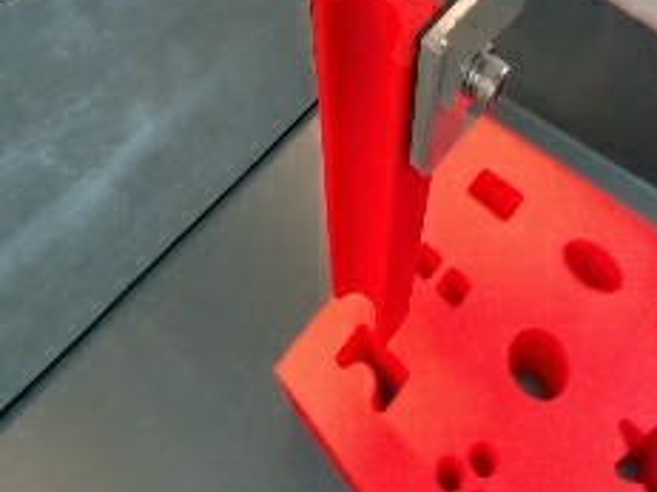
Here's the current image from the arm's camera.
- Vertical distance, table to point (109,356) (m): 0.00
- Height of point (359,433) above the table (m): 0.05
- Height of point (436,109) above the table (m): 0.23
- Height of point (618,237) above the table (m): 0.05
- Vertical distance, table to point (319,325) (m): 0.05
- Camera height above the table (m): 0.31
